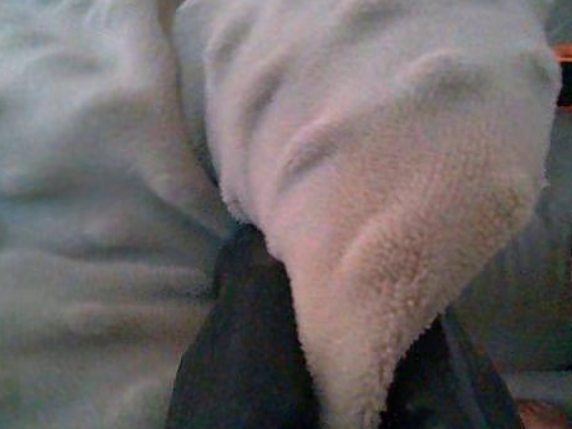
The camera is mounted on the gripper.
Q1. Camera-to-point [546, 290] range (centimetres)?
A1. approximately 62.9 cm

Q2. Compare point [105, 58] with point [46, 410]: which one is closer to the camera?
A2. point [46, 410]

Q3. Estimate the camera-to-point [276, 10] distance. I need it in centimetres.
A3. approximately 9.1 cm

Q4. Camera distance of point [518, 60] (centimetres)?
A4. approximately 7.4 cm

